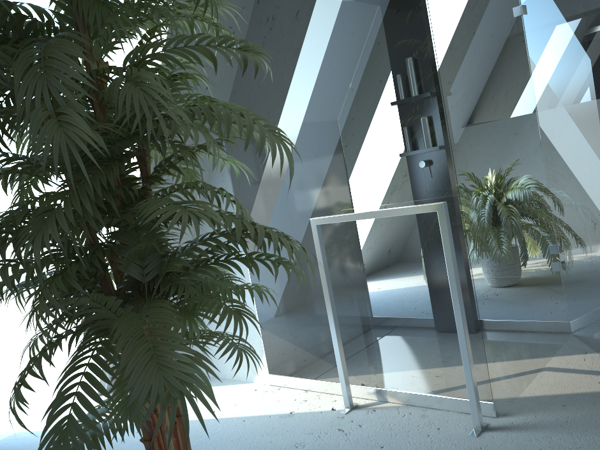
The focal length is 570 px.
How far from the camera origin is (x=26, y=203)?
148 centimetres

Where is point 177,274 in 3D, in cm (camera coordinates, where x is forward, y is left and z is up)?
(139, 30, -12)

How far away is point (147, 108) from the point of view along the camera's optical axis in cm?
108

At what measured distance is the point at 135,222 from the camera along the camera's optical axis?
1423 mm

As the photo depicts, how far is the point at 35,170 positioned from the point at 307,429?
1.60 metres

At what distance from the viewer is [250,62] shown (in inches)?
105

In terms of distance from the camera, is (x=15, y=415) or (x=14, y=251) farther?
(x=15, y=415)

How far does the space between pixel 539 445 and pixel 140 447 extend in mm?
1646

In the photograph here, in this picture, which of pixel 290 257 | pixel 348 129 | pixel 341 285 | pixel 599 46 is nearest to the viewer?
pixel 290 257

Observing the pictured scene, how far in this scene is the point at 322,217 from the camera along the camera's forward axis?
2.39 metres

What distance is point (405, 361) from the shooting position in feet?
7.90

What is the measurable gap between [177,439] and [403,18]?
1650 mm

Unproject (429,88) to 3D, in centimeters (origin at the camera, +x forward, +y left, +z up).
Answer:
(211, -49, 51)

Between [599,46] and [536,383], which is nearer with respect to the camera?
[599,46]

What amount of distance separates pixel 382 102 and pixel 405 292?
779 millimetres

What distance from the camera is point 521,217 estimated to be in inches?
117

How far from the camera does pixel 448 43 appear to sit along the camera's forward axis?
3067 millimetres

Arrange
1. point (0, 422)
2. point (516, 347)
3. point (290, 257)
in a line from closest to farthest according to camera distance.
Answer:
point (290, 257) → point (516, 347) → point (0, 422)

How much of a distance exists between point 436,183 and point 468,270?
35 cm

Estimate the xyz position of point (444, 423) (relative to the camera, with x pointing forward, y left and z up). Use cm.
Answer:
(221, -56, -77)

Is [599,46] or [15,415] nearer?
[15,415]

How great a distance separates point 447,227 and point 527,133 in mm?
1166

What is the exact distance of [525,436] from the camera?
2005 millimetres
